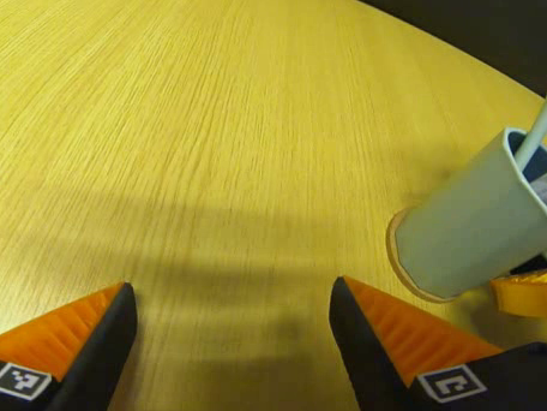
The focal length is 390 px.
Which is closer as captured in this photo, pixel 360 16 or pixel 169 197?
pixel 169 197

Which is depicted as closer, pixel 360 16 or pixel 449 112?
pixel 449 112

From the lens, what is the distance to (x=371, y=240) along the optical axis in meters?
0.251

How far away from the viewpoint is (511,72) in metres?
0.601

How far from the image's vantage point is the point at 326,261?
0.229m

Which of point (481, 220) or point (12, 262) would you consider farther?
point (481, 220)

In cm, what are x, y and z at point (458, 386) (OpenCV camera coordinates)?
(4.5, 5.3, 7.7)

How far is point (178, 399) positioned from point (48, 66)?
9.54 inches

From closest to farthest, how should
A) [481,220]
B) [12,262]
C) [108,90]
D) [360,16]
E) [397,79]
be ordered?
[12,262], [481,220], [108,90], [397,79], [360,16]

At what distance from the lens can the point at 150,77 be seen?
0.248m

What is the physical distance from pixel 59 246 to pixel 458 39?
2.183ft

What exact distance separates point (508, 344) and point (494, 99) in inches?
17.07

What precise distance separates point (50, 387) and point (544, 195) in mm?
220

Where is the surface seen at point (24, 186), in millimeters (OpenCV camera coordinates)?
(-129, -5, 171)

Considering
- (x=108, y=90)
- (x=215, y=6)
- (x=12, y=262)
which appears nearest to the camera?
(x=12, y=262)

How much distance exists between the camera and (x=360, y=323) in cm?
12.6

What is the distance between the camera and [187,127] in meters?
0.238

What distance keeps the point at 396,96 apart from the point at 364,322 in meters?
0.320

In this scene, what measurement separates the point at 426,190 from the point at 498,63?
48.8 centimetres

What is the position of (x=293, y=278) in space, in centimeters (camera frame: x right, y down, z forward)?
(1.1, 4.7, 21.4)

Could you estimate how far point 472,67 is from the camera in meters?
0.545

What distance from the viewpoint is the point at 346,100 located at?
33.2cm

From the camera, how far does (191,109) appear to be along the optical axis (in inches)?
9.76
